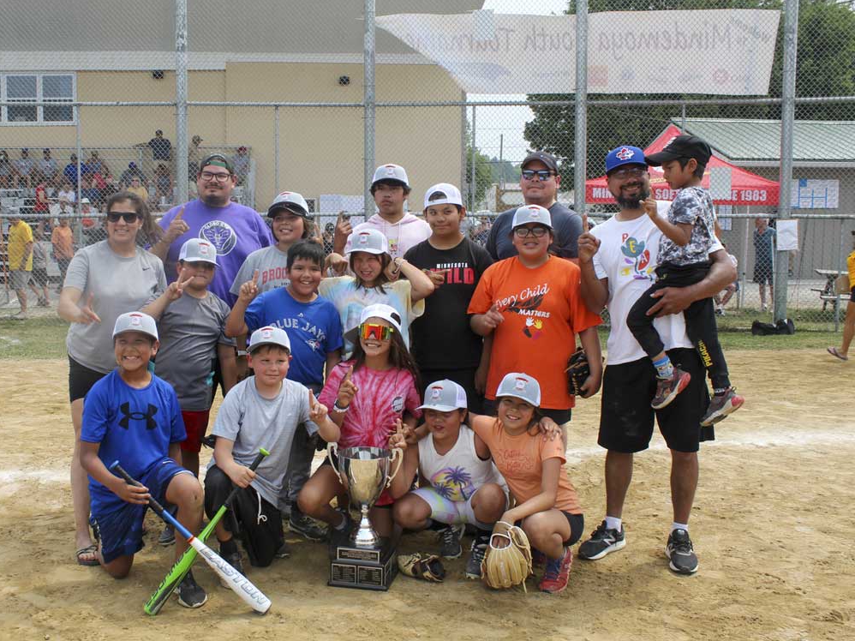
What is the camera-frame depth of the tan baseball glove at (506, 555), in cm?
402.0
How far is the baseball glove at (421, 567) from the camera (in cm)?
427.3
